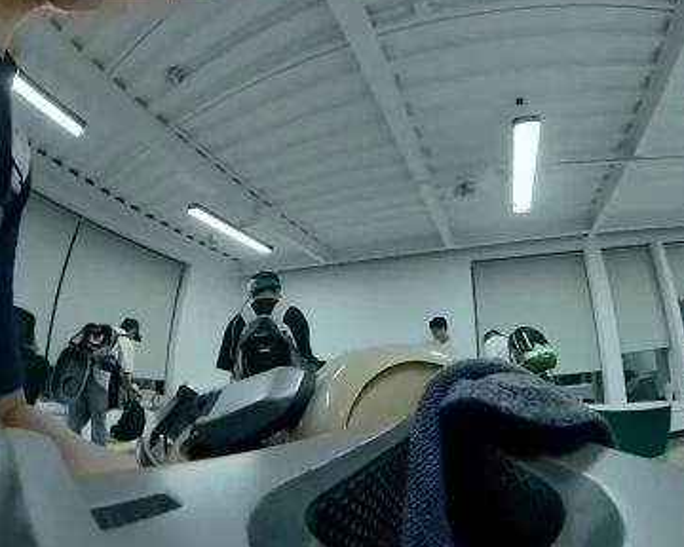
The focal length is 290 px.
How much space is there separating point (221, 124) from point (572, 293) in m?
4.267

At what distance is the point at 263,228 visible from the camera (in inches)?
163.37

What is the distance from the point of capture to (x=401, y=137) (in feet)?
6.675

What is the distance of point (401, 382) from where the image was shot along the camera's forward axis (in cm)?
13.0

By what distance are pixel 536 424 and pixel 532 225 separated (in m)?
3.960

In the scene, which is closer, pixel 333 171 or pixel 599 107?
pixel 599 107

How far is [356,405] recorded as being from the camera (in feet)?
0.406

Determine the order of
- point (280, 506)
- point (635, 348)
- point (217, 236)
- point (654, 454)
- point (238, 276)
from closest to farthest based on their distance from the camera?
point (280, 506) < point (654, 454) < point (635, 348) < point (217, 236) < point (238, 276)

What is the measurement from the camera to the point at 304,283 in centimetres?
483.4

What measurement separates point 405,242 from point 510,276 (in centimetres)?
154.4

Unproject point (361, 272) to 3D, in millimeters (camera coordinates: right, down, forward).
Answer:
(293, -14, 4397)

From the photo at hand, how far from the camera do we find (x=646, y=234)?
2.402 meters

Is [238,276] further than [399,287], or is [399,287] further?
[238,276]

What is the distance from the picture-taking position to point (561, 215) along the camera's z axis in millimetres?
2841

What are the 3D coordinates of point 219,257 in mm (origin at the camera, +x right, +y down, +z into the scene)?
(-2169, -280, 5239)

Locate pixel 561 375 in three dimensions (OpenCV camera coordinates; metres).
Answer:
(2.556, 1.278, 2.658)

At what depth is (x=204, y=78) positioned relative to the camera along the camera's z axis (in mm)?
1968

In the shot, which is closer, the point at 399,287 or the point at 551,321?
the point at 551,321

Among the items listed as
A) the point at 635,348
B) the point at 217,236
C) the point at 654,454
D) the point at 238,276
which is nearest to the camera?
the point at 654,454

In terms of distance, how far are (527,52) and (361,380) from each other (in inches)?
85.95

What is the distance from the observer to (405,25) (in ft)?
4.536

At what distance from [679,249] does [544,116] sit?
10.400 ft

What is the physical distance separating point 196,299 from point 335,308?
2.394 m
